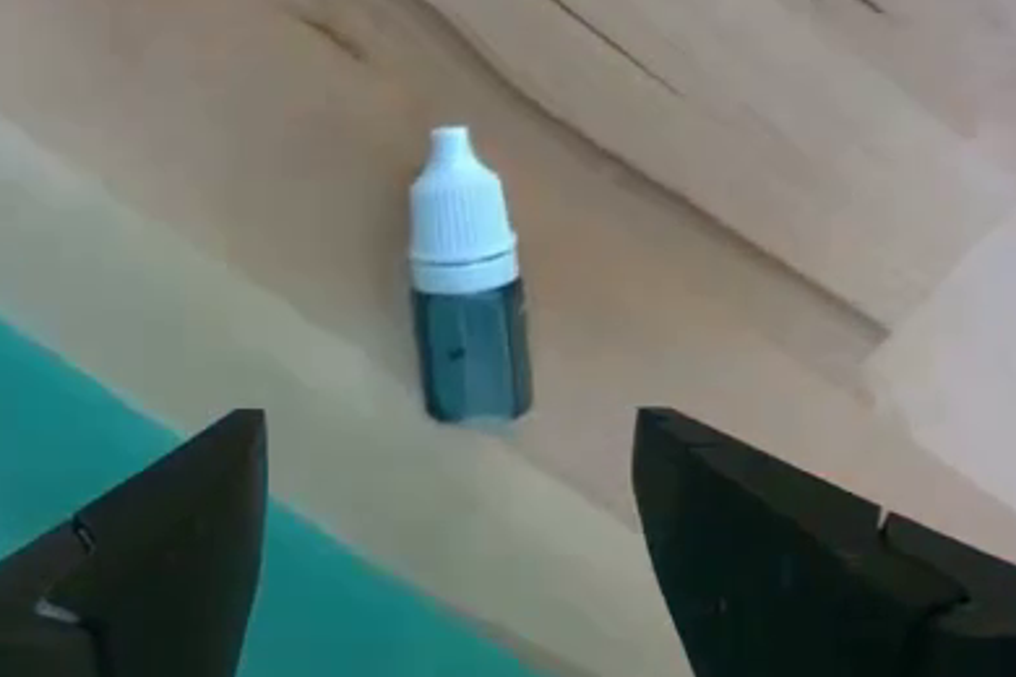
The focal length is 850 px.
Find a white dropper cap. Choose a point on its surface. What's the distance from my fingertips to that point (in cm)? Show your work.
Where the fingertips would meet: at (470, 454), depth ≈ 10.9 cm
White dropper cap: at (465, 261), depth ≈ 13.2 cm
Forward = object depth - fingertip depth = 13.2 - 10.9 = 2.3 cm
Right of the fingertips ≈ 0.1 cm
Down from the fingertips ≈ -2.6 cm
Distance = √(forward² + right² + down²) = √(2.3² + 0.1² + (-2.6)²) = 3.5 cm
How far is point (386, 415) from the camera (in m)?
0.160
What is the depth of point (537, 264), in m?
0.148
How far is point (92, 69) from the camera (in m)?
0.146
